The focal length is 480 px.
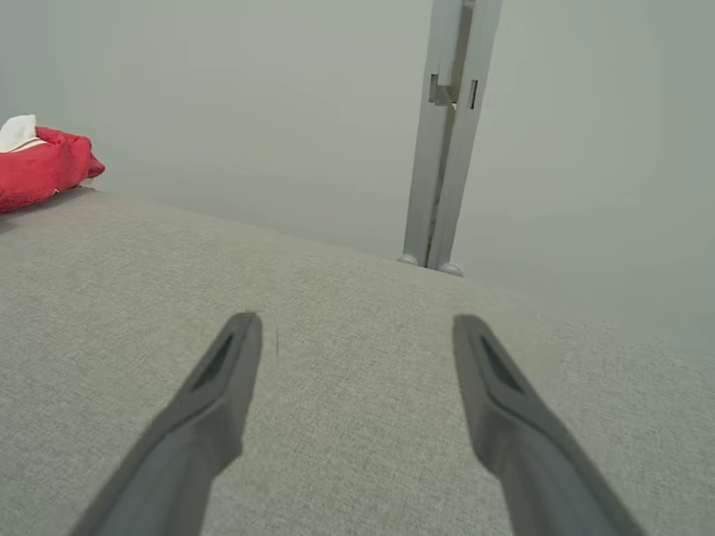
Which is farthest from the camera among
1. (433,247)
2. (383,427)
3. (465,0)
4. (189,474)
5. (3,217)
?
(433,247)

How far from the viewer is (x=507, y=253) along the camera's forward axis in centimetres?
72.1

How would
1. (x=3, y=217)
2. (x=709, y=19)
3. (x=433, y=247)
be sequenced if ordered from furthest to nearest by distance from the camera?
(x=433, y=247) > (x=709, y=19) > (x=3, y=217)

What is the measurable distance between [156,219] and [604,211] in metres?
0.56

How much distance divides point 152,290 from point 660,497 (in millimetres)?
346

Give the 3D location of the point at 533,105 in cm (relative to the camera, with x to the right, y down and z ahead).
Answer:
(22.2, -20.6, 62.9)

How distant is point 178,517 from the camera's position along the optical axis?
0.217ft

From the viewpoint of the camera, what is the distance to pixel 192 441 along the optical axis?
0.07 m

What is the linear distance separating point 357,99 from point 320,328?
46.4 cm

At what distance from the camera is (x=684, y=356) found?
360mm

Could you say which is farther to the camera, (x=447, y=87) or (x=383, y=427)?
(x=447, y=87)

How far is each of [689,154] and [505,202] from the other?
0.22m

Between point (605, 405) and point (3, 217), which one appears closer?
point (605, 405)

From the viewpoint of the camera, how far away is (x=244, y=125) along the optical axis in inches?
30.89

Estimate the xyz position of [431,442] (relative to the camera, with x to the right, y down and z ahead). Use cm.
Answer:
(3.9, 9.2, 25.4)

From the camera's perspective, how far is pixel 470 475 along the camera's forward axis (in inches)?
9.37

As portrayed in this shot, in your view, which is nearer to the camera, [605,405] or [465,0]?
[605,405]

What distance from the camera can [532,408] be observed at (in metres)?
0.08

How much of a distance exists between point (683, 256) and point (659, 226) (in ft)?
0.17

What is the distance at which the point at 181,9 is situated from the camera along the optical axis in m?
0.74

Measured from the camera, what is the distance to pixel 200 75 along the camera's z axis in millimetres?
776

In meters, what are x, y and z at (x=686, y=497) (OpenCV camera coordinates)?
(0.163, 0.114, 0.238)

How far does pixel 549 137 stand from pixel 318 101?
32.6cm
